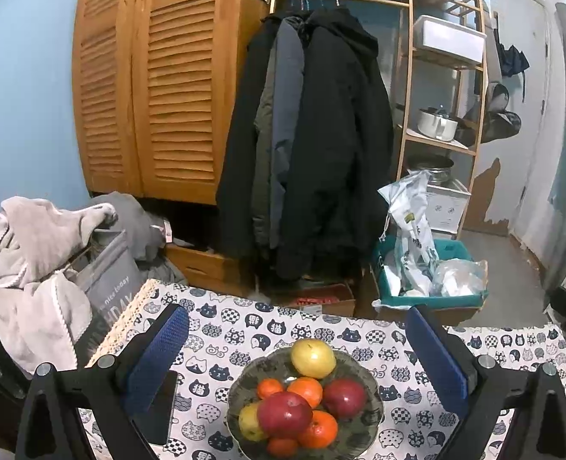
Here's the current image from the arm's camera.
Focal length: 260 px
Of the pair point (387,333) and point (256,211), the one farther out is point (256,211).
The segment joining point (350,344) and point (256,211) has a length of 418 mm.
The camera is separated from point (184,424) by 329 mm.
